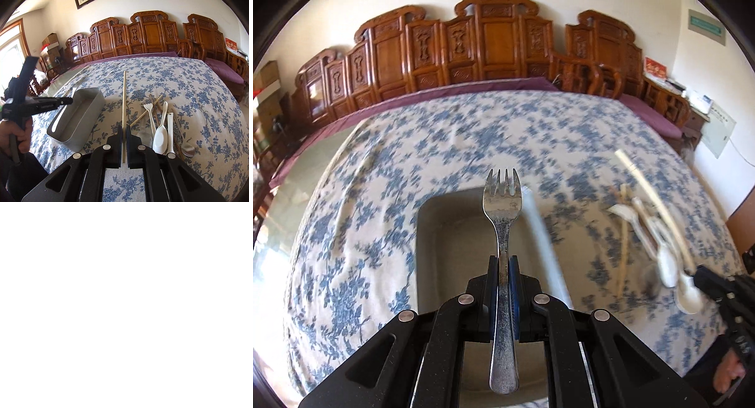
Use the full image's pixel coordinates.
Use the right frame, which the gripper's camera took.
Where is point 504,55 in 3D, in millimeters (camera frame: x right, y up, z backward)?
(5, 971, -894)

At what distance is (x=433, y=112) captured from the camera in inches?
17.92

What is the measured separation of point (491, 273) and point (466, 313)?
0.031 meters

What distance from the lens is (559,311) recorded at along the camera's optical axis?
0.069 m

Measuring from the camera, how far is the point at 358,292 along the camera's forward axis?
179 millimetres

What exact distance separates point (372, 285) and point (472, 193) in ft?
0.567

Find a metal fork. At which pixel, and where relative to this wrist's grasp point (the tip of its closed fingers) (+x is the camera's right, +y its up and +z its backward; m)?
(502,213), offset (0.000, 0.035, -0.002)

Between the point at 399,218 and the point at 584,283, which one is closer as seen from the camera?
the point at 584,283

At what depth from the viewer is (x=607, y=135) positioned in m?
0.396

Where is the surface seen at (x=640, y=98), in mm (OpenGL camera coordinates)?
(1092, 918, -1045)

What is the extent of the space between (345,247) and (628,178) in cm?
49.2

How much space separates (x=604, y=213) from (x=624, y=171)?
0.131m

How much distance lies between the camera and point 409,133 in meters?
0.390

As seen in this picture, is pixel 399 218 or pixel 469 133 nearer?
pixel 399 218

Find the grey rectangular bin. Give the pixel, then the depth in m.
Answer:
[438, 220], 0.223 m

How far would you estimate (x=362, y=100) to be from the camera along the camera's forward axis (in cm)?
88.1

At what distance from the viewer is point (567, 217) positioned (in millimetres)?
251

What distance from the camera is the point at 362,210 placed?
0.257 meters
